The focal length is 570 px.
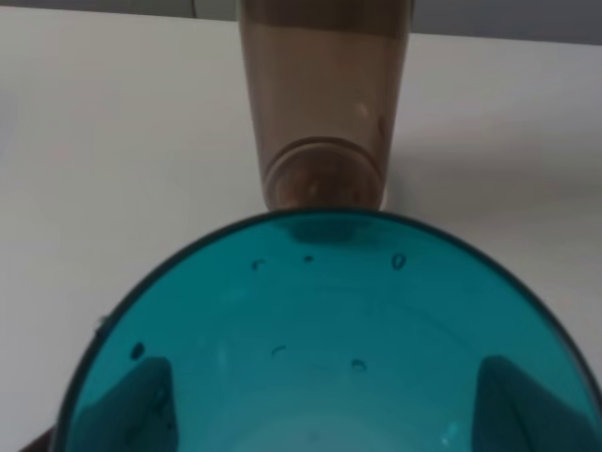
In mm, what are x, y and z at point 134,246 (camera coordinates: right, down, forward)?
(-85, 9, 289)

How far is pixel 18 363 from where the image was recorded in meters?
0.250

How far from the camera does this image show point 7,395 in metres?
0.241

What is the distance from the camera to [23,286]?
0.275 metres

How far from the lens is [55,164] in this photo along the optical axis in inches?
12.83

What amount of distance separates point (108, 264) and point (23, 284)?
4.0 cm

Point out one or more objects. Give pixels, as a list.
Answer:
- cup [320, 367]

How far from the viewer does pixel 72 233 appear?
0.295 metres

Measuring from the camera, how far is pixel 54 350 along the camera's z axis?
0.254 meters

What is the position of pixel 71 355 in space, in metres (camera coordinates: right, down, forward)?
(-0.101, 0.056, 0.253)

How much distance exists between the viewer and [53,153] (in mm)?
331

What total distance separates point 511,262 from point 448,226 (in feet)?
0.115

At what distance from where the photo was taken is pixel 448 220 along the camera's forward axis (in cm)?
29.9

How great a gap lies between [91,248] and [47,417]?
85 mm
